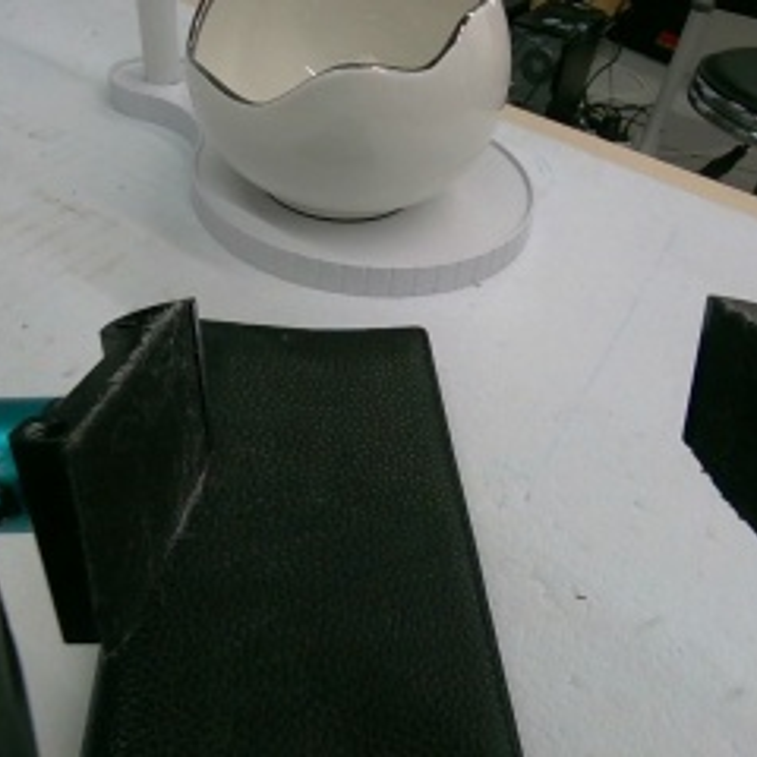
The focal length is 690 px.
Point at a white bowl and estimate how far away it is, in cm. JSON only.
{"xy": [345, 86], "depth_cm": 23.2}
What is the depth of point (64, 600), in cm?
7.5
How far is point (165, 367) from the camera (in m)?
0.095
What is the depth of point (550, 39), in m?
1.618
